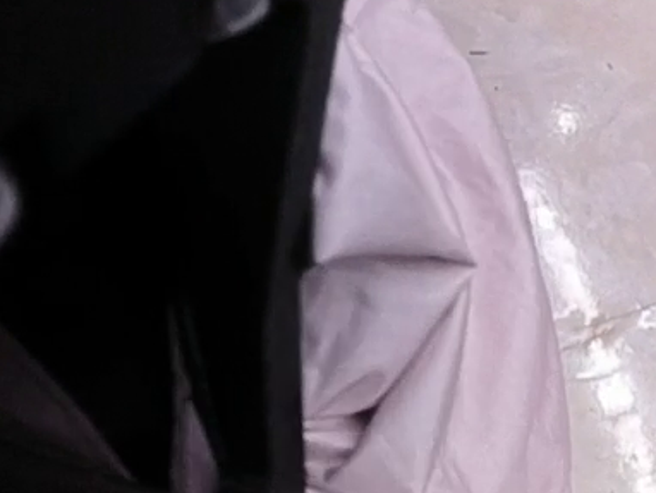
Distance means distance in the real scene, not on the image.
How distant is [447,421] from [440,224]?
0.030m

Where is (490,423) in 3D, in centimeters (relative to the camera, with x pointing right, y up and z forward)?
(2.4, -2.7, 8.7)

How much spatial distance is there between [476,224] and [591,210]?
4.4 centimetres

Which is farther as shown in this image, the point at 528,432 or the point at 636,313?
the point at 636,313

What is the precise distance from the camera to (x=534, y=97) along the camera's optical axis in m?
0.139

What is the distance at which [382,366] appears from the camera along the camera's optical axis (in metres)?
0.088

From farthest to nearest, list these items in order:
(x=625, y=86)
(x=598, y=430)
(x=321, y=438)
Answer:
(x=625, y=86)
(x=598, y=430)
(x=321, y=438)

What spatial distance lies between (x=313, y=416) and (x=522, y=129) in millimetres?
87

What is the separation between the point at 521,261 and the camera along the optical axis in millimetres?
100

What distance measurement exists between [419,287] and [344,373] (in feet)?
0.058

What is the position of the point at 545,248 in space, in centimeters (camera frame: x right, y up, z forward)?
(4.7, 0.0, 12.6)

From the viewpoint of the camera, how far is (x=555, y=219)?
128 millimetres

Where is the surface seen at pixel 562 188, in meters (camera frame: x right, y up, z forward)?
(0.053, 0.013, 0.130)

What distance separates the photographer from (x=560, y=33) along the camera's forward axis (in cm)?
14.4

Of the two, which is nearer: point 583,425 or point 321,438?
point 321,438

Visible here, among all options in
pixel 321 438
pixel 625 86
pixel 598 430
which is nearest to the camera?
pixel 321 438

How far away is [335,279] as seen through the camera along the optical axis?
94 mm

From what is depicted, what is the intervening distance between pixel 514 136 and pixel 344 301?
0.069 metres

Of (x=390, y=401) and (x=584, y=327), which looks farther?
(x=584, y=327)

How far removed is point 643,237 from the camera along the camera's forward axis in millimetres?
124

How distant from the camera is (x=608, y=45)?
14.2 cm

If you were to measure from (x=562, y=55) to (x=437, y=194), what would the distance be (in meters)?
0.076

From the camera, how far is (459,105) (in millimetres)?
110
